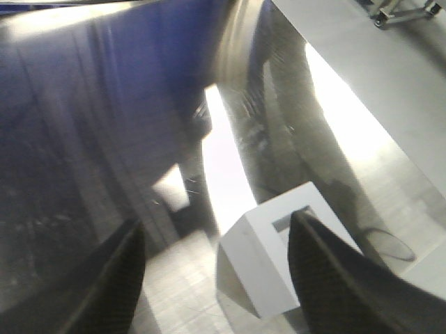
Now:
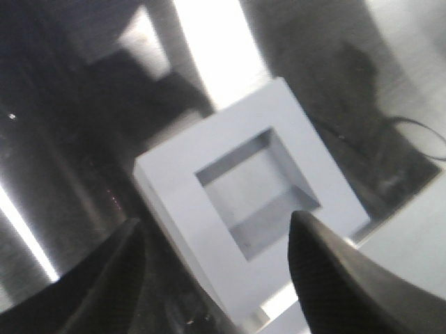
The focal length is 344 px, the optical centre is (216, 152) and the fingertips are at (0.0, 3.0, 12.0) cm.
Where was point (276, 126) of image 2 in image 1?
[311, 204]
